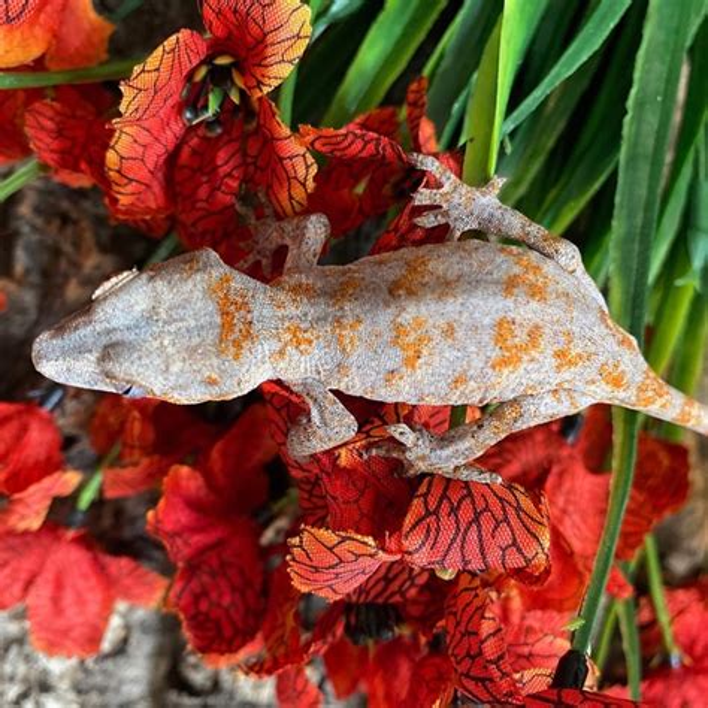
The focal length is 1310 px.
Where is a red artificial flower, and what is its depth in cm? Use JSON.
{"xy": [432, 539], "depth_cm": 22.3}
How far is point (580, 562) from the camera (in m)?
0.264
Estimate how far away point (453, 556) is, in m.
0.224
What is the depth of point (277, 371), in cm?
25.4
